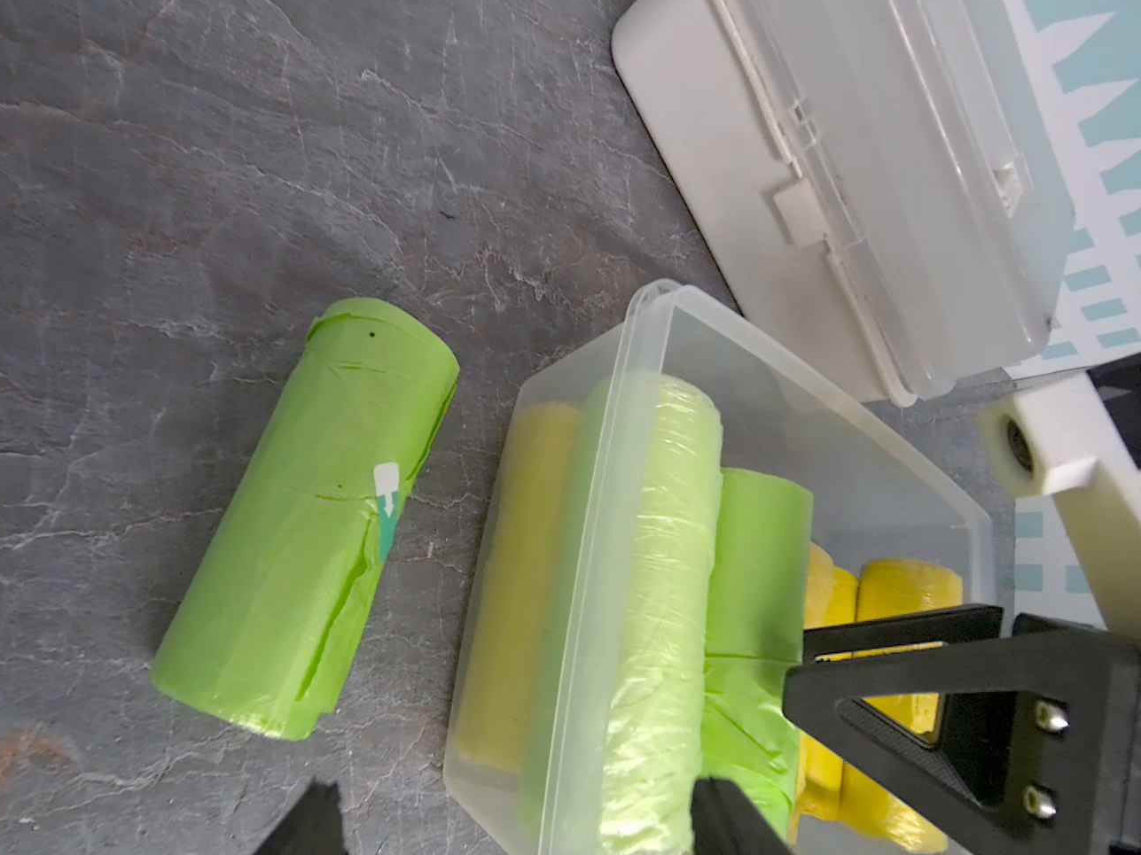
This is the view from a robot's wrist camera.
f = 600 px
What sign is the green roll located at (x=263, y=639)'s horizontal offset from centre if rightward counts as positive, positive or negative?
negative
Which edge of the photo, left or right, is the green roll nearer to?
left
